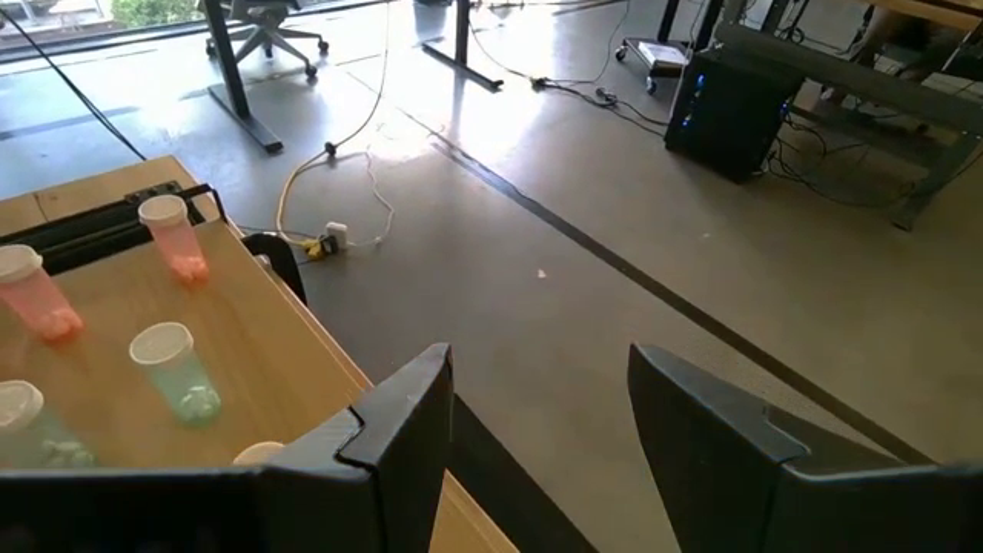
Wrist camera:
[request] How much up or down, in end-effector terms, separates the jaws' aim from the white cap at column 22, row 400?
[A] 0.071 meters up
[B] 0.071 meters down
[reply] B
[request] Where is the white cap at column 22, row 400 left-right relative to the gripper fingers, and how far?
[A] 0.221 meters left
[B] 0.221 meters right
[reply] A
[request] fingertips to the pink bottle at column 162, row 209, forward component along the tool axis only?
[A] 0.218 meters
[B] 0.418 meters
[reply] A
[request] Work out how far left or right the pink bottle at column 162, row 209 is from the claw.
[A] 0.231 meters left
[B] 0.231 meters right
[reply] A
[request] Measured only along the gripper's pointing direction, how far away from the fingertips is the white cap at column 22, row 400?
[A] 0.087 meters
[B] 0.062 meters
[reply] A
